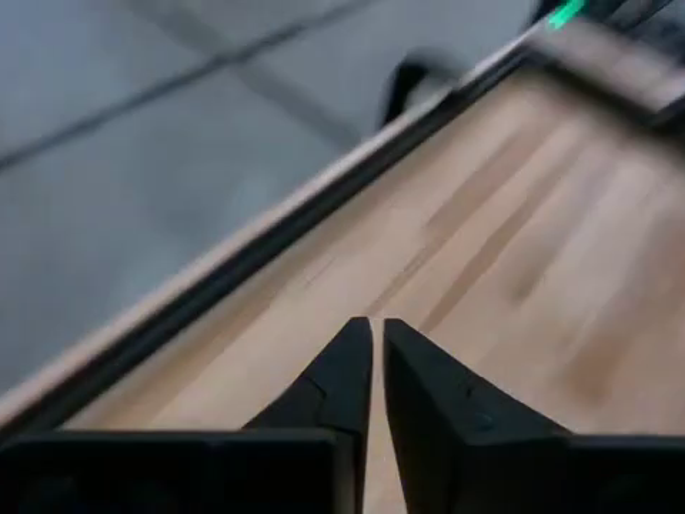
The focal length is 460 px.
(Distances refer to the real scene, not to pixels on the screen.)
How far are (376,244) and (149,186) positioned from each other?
50.50 inches

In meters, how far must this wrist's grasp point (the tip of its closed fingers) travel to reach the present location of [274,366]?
0.24

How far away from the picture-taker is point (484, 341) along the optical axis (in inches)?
14.36

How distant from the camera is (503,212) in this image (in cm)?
44.5

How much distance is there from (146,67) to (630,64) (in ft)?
5.67

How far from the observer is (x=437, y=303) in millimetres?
379

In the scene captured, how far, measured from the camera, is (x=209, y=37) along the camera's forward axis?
6.499 ft

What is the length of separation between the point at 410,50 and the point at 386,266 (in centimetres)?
197.7

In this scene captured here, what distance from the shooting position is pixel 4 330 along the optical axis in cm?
117.0

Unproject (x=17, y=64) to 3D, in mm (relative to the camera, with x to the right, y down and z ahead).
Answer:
(-1233, -729, 1740)

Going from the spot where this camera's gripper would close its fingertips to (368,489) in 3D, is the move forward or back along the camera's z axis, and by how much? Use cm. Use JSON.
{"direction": "forward", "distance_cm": 18.6}

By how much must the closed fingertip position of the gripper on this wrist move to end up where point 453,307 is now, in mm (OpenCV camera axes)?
(81, 21, 270)

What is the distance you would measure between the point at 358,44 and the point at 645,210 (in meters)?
1.86

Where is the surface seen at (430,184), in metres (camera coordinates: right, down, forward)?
(0.086, -0.071, 0.456)

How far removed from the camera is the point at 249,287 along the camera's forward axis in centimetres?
36.6

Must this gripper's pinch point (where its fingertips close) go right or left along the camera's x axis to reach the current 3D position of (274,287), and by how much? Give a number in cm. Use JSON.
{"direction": "left", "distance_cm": 6.4}

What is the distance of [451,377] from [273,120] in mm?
1756

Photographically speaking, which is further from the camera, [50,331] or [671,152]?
[50,331]

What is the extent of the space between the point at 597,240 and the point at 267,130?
1.43 meters

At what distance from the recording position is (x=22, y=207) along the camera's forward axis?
54.49 inches

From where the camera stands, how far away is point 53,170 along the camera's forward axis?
1.48 m

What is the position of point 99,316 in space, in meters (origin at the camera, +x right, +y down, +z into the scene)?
(-0.648, 0.158, 1.220)

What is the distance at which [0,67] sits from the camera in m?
1.72

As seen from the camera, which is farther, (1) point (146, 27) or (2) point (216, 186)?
(1) point (146, 27)

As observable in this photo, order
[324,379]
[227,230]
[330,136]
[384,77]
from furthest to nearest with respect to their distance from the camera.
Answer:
[384,77], [330,136], [227,230], [324,379]

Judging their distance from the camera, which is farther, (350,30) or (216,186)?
(350,30)

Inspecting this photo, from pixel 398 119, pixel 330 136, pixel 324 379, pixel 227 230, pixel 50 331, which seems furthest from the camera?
pixel 330 136
